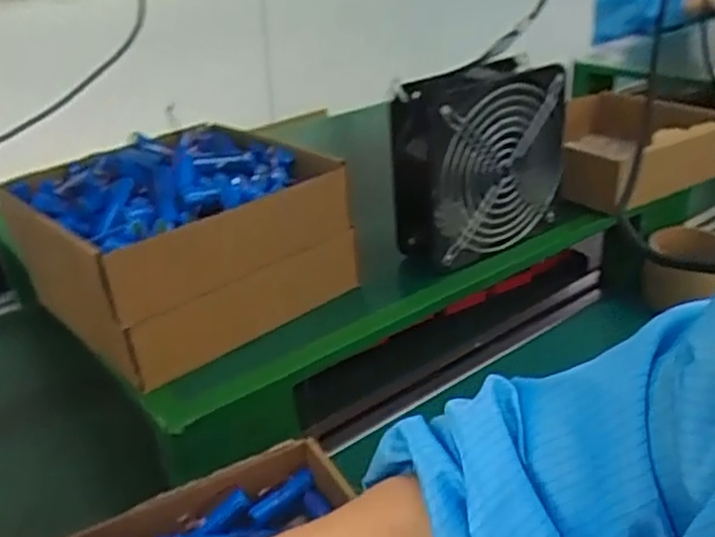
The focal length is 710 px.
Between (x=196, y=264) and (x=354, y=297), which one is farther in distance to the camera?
(x=354, y=297)

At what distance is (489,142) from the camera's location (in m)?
0.563

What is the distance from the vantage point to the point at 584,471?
0.985ft

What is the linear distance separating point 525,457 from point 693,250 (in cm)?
49.4

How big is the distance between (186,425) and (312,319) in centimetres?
13.8

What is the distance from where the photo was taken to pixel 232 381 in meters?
0.479

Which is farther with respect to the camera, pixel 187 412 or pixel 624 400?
pixel 187 412

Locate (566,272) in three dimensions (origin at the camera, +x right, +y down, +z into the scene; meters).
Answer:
(0.234, 0.004, 0.792)

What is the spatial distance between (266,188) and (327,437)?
20.8 centimetres

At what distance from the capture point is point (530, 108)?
0.578m

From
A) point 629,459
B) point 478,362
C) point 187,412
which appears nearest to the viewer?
point 629,459

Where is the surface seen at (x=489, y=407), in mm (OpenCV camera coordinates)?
(62, 65, 329)

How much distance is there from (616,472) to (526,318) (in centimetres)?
43.6

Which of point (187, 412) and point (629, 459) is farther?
point (187, 412)

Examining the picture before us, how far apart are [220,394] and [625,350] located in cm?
26.5

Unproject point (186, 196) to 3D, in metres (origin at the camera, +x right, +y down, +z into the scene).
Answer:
(-0.127, -0.053, 0.526)

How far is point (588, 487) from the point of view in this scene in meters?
0.297

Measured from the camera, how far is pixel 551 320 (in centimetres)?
71.7

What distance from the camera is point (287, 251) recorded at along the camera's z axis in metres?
0.524

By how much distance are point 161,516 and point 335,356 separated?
0.521 ft

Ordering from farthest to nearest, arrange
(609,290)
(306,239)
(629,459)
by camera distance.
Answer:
(609,290) → (306,239) → (629,459)

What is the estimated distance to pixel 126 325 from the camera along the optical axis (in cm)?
45.0

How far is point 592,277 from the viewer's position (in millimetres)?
785
